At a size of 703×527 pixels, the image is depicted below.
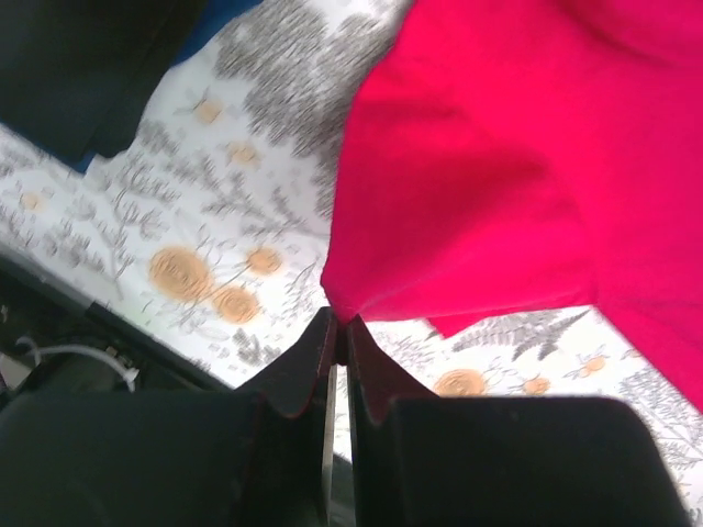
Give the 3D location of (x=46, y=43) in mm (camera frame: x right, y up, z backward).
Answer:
(-114, 86, -164)

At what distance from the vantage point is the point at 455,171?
0.22 meters

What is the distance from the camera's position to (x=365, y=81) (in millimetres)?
220

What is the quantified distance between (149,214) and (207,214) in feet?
0.11

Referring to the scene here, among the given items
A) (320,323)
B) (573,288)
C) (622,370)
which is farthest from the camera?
(622,370)

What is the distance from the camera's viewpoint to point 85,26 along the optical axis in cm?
16.1

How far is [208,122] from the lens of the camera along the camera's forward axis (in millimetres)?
234

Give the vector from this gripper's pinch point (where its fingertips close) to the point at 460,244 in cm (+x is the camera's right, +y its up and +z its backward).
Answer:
(5.9, 2.9, -6.1)

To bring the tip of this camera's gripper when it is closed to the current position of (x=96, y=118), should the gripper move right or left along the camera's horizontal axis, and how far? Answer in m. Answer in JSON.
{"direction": "left", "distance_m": 0.103}

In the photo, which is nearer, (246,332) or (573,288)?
(573,288)

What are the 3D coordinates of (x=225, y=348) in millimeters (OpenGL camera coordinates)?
(-83, -57, -305)

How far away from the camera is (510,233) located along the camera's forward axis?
8.73 inches

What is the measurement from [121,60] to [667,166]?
0.894ft

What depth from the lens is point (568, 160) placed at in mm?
232

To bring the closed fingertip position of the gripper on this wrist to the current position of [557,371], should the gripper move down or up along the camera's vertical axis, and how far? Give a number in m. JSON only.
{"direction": "down", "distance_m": 0.058}

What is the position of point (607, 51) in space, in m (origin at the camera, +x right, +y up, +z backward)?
(0.128, 0.105, -0.205)

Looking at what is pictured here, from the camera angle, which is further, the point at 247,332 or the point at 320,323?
the point at 247,332

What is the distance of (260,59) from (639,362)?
32.4 centimetres

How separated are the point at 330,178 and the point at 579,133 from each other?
0.446 feet

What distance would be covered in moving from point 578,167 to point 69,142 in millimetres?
254

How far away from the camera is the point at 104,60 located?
0.548 ft

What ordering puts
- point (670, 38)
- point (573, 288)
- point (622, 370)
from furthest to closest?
1. point (622, 370)
2. point (573, 288)
3. point (670, 38)

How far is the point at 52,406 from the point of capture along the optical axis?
0.109ft

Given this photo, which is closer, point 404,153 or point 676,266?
point 404,153

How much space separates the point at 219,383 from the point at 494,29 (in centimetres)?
28.4

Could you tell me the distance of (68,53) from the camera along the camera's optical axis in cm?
16.5

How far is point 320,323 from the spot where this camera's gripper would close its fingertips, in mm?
22
